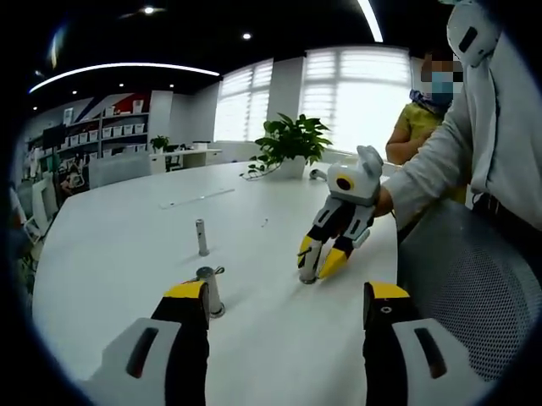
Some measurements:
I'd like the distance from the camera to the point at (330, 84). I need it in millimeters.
2139 mm

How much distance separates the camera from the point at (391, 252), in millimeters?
325 mm

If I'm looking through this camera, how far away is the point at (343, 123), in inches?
87.0 in

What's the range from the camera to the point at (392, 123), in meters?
1.824 m

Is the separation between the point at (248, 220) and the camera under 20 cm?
Nope

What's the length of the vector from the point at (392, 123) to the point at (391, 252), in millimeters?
2228 mm

